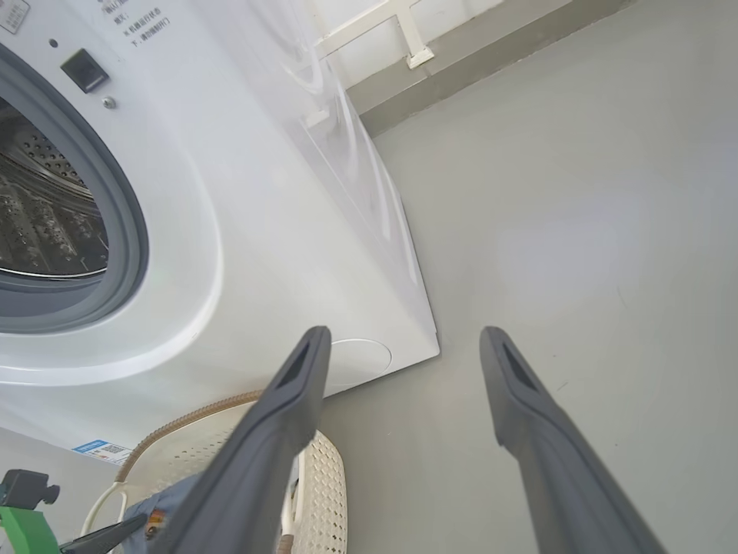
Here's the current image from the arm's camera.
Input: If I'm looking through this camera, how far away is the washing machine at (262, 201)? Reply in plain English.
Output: Somewhere near 30.0 cm.
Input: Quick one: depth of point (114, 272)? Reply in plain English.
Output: Approximately 35.7 cm.
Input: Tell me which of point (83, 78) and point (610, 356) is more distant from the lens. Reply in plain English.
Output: Point (610, 356) lies farther out.
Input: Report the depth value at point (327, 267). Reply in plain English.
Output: The camera is 35.0 cm from point (327, 267).
